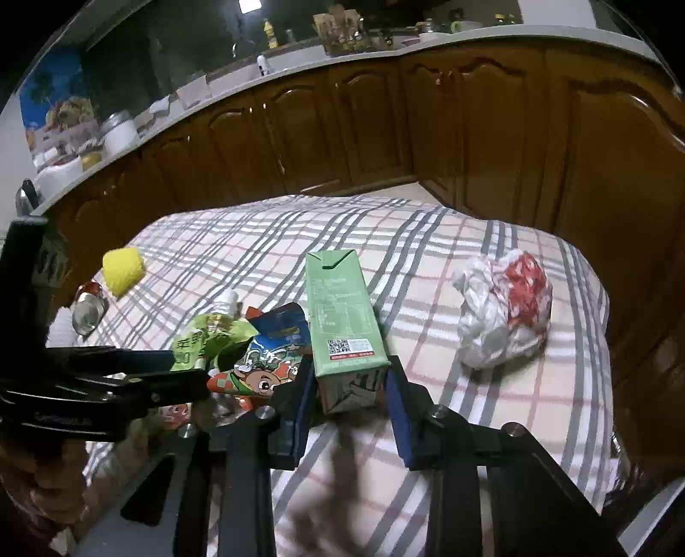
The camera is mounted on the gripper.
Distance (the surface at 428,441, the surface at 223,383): 9.8cm.
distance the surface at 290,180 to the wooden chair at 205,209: No wooden chair in view.
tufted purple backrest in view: No.
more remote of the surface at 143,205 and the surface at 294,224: The surface at 143,205.
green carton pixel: 343,317
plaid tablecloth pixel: 428,257
